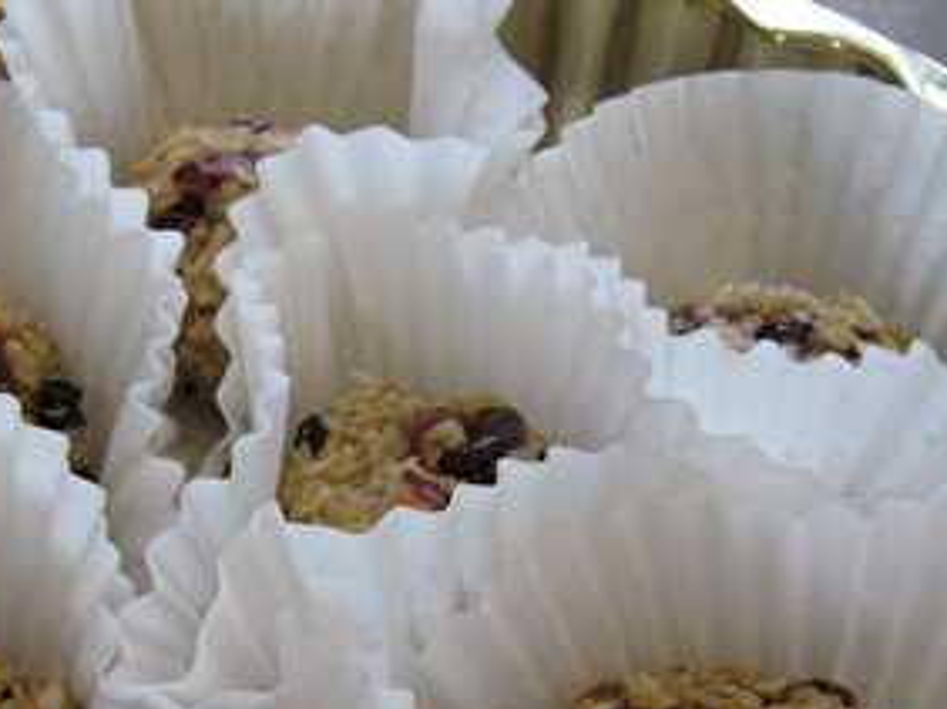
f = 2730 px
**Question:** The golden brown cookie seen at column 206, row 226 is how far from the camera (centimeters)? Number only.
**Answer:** 32.2

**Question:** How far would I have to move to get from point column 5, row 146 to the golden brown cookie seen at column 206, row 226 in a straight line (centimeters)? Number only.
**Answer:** 2.9

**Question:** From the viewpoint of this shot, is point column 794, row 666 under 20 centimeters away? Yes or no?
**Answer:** No

